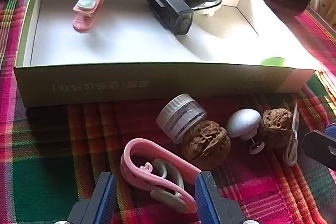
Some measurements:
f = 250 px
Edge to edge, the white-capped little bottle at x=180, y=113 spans 1.0 inches.
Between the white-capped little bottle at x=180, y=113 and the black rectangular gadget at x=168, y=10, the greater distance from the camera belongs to the black rectangular gadget.
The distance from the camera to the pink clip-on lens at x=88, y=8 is 7.3 inches.
